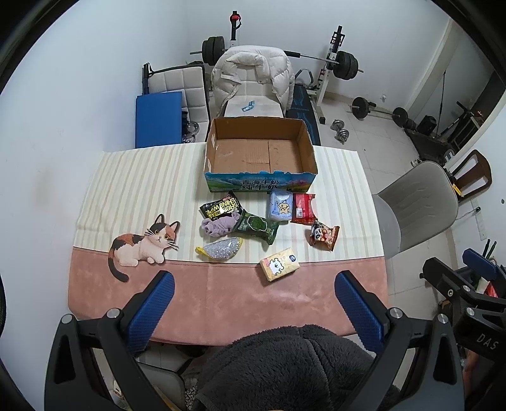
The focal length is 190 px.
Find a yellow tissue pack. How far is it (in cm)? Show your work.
Location: (280, 264)
Edges: (263, 272), (295, 257)
Span in the image = √((295 − 263)² + (272 − 257)²) = 35 px
Actual span ≈ 9.5 cm
Depth = focal length × actual span / span in the image = 190 × 9.5 / 35 = 51.6 cm
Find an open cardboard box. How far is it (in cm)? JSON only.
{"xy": [259, 185], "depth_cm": 58.2}
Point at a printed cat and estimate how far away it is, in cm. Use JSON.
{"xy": [144, 245], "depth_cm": 53.3}
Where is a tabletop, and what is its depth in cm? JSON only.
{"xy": [132, 189], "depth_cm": 60.8}
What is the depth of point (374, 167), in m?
1.61
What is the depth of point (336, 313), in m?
0.48
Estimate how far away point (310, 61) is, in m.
1.54
